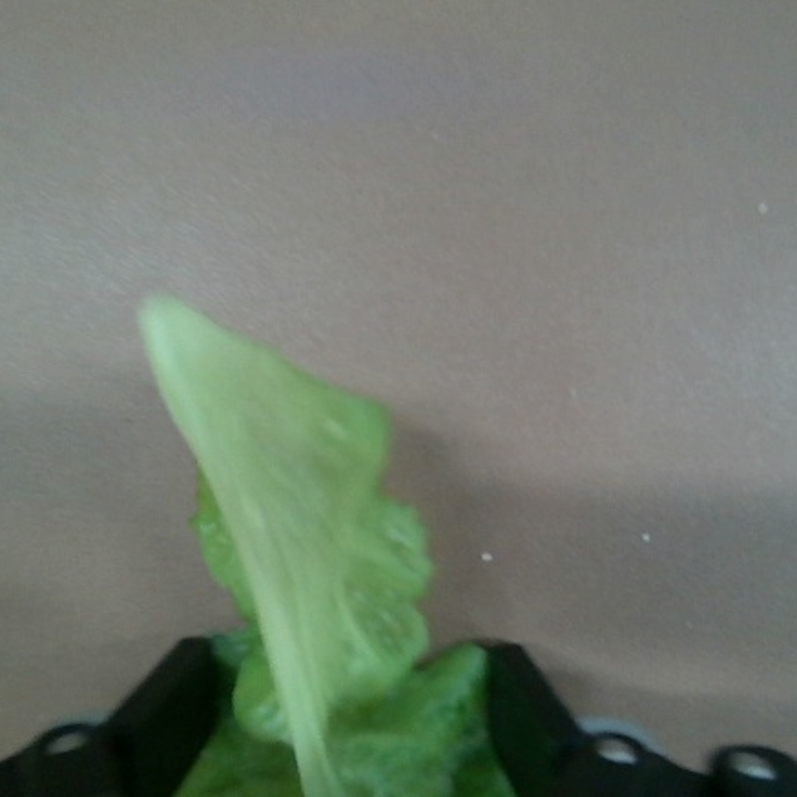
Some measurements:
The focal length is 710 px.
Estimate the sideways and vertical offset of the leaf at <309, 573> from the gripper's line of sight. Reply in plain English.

The gripper is lined up with the leaf at <309, 573> once it moves 0.5 cm to the left and 3.8 cm up.

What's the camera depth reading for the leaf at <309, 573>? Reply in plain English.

By my estimate, the leaf at <309, 573> is 11.7 cm from the camera.

